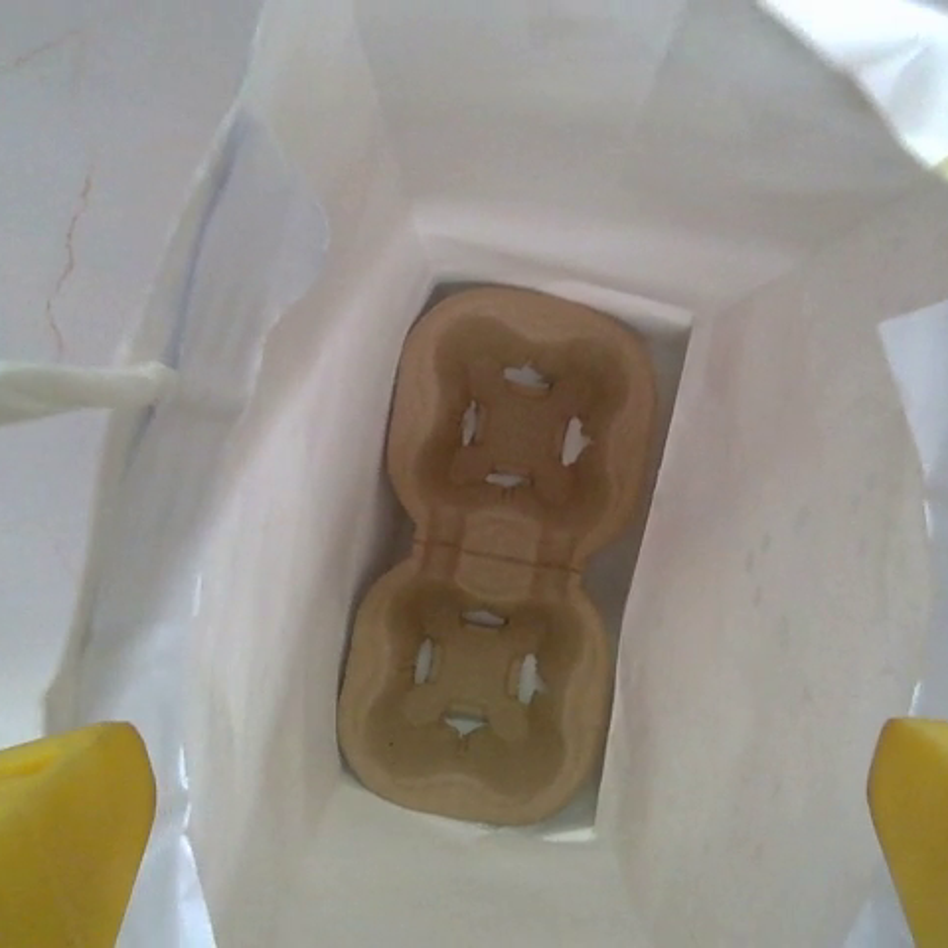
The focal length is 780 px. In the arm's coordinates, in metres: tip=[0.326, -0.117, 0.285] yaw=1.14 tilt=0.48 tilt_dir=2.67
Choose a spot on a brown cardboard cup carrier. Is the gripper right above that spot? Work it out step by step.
Brown cardboard cup carrier: at (486, 595)
Spot straight below the gripper: (499, 573)
Offset right in the image: about -0.006 m
Offset up in the image: about -0.009 m
Image right, in the arm's axes = (cos(yaw), sin(yaw)) = (cos(1.14), sin(1.14)) = (0.418, 0.909)
Image up, in the arm's axes = (-sin(yaw), cos(yaw)) = (-0.909, 0.418)
Move = offset right * image right + offset up * image up = -0.006 * (0.418, 0.909) + (-0.009) * (-0.909, 0.418) = (0.006, -0.009) m
New position = tip + move = (0.326, -0.117) + (0.006, -0.009) = (0.332, -0.126) m
Distance to move = sqrt(0.006^2 + (-0.009)^2) = 0.011 m
Lined up (within 0.02 m)? 0.011 < 0.02, so yes
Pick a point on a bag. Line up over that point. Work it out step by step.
Bag: at (792, 595)
Spot straight below the gripper: (499, 573)
Offset right in the image: about 0.076 m
Offset up in the image: about 0.004 m
Image right, in the arm's axes = (cos(yaw), sin(yaw)) = (cos(1.14), sin(1.14)) = (0.418, 0.909)
Image up, in the arm's axes = (-sin(yaw), cos(yaw)) = (-0.909, 0.418)
Move = offset right * image right + offset up * image up = 0.076 * (0.418, 0.909) + 0.004 * (-0.909, 0.418) = (0.028, 0.071) m
New position = tip + move = (0.326, -0.117) + (0.028, 0.071) = (0.354, -0.046) m
Distance to move = sqrt(0.028^2 + 0.071^2) = 0.076 m
Lined up to begin with (within 0.02 m)? 0.076 >= 0.02, so no
